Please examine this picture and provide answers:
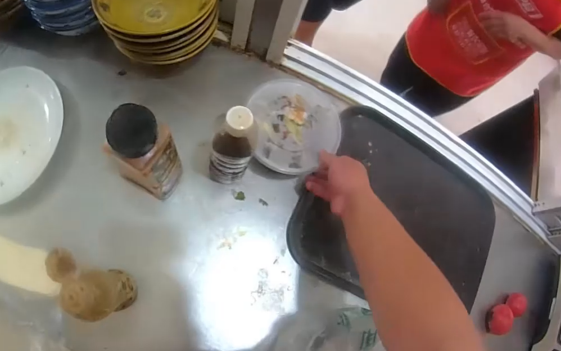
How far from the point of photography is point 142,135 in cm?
39.2

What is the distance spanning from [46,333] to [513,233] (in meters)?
1.032

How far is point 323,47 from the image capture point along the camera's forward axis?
1490 millimetres

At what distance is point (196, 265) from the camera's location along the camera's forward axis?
0.550 m

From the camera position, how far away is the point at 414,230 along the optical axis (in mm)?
662

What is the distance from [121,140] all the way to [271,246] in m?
0.321

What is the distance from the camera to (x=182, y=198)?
572 millimetres

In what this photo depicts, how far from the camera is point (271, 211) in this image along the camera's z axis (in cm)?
60.9

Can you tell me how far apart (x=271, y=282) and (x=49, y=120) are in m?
0.499

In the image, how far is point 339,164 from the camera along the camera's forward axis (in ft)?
1.703

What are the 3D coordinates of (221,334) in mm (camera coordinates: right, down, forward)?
(-95, 265, 528)

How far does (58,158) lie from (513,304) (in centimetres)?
102.0

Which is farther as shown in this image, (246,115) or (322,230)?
(322,230)

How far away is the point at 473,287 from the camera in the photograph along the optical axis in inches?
25.51

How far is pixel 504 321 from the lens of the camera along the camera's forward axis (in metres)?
0.607

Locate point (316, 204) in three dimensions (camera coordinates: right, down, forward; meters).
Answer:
(0.065, 0.052, 0.628)

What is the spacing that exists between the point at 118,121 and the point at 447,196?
2.068 feet

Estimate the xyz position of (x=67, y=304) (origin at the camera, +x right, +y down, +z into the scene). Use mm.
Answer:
(-221, 132, 294)

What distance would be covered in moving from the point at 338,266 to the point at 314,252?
2.06 inches
